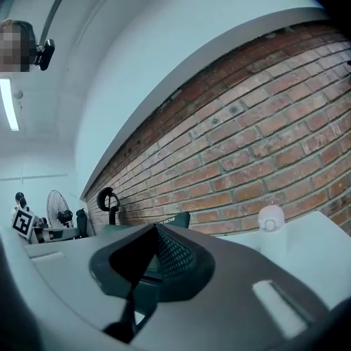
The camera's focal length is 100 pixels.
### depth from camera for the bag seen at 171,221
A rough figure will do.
8in

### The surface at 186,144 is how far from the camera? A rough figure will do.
18in

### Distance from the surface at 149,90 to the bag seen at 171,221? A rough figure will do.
20in

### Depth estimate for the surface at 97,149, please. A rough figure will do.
30in

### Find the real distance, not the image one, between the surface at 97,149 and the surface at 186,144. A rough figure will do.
32in

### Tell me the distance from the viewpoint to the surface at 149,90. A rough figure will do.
15in

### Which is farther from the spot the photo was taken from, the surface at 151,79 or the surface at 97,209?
the surface at 97,209

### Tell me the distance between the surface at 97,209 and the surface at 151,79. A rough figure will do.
71in

